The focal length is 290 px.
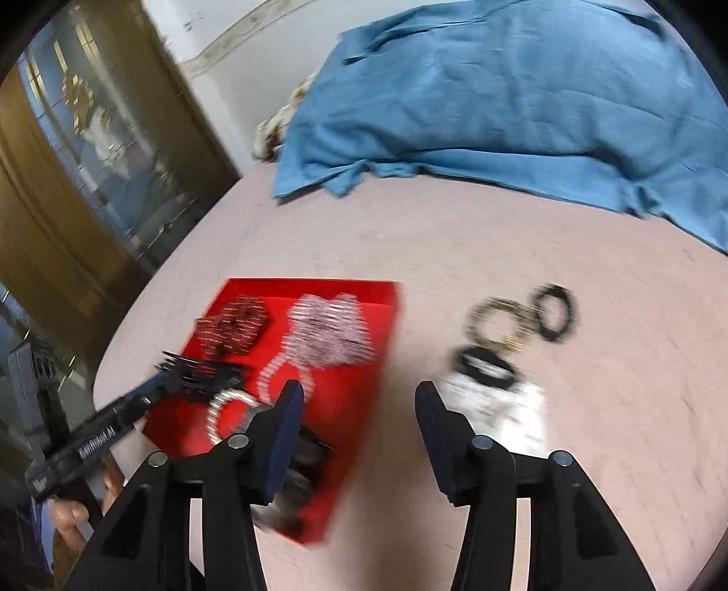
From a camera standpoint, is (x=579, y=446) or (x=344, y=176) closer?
(x=579, y=446)

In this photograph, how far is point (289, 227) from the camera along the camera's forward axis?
1.507ft

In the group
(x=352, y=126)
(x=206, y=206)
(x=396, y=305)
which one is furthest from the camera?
(x=206, y=206)

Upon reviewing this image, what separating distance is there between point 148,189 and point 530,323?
45.60 inches

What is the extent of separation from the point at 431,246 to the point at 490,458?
0.950ft

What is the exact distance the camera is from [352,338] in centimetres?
24.5

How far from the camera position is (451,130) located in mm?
391

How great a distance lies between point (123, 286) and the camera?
2.393 ft

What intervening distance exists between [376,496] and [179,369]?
9.23 inches

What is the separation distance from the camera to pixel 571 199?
31.6 centimetres

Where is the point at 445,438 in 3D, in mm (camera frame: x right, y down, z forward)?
(27, 45, 80)

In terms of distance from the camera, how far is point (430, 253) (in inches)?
12.76

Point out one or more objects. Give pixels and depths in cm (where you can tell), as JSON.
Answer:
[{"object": "white dotted scrunchie", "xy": [497, 405], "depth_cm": 16.7}, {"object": "black hair tie", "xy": [555, 313]}, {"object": "gold hair tie", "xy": [500, 324]}]

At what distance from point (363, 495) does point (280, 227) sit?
0.428 meters

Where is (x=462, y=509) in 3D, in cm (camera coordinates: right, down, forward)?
(7.0, 14.7, 14.6)

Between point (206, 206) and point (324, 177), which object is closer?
point (324, 177)

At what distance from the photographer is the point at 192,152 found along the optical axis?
88.3 cm

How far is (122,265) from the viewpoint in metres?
0.721
